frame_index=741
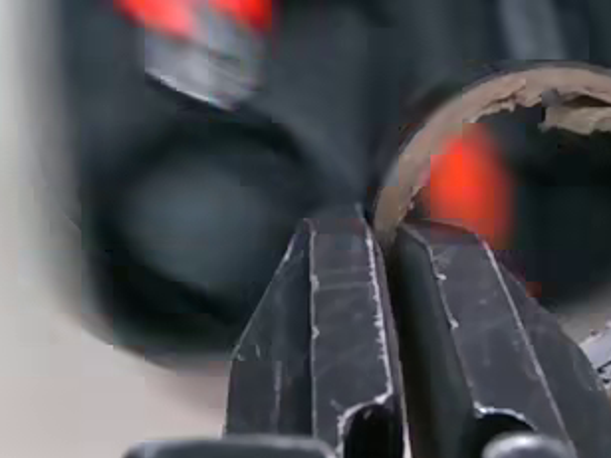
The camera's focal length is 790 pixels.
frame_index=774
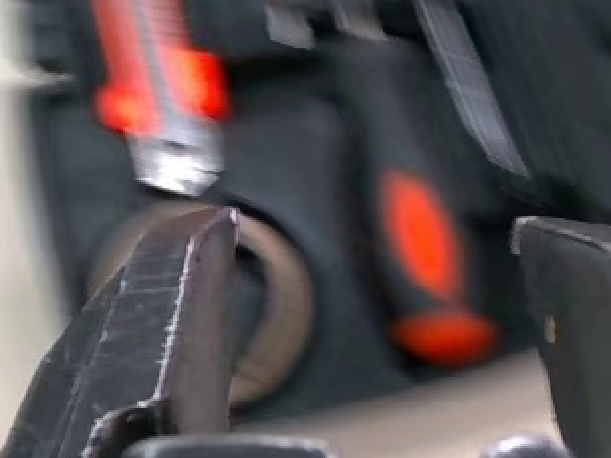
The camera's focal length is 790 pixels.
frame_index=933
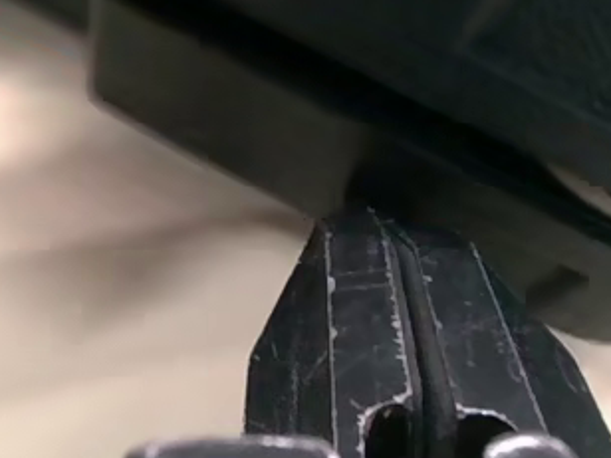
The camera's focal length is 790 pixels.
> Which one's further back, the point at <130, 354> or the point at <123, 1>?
the point at <130, 354>
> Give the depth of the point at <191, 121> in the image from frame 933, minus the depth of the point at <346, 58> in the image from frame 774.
-0.127 meters
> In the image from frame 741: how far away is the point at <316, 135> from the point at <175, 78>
about 0.039 meters
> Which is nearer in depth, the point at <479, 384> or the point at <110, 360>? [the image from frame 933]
the point at <479, 384>
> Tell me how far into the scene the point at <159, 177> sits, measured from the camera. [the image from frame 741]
about 0.191 meters
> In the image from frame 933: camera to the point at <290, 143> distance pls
about 0.086 meters
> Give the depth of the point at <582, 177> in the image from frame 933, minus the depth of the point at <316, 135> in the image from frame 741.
-0.118 meters
